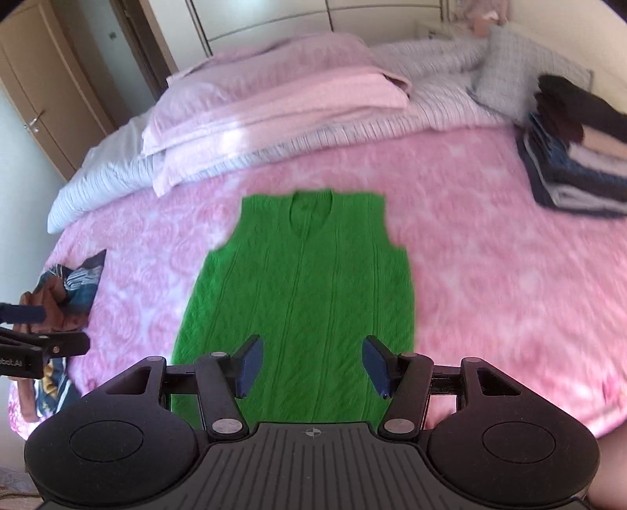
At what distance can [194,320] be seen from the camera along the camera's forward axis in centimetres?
50.5

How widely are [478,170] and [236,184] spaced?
629mm

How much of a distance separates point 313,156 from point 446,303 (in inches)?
20.05

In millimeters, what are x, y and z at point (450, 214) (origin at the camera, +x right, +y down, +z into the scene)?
(280, -118, 563)

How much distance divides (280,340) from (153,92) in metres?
2.835

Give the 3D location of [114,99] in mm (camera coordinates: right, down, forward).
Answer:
(-1990, -1661, 1970)

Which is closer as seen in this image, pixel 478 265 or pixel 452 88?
pixel 478 265

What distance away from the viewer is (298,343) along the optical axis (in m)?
0.430

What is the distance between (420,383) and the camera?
0.248ft

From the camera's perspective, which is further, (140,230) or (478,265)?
(140,230)

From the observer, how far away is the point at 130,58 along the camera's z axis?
1.681 metres

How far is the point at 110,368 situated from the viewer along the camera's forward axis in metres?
0.481

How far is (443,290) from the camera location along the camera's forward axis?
18.67 inches

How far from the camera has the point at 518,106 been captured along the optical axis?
61.0 centimetres

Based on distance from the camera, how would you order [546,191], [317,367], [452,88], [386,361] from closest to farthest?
[386,361] → [317,367] → [546,191] → [452,88]

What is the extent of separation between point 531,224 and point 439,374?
61.7 cm

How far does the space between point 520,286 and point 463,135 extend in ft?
1.539

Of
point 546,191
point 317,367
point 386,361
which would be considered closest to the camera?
point 386,361

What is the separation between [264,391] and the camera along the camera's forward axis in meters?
0.397

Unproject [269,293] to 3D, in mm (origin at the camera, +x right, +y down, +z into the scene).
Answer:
(-84, 41, 499)

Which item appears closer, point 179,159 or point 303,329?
point 303,329

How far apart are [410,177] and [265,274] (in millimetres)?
403

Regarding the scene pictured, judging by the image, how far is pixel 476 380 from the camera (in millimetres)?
72
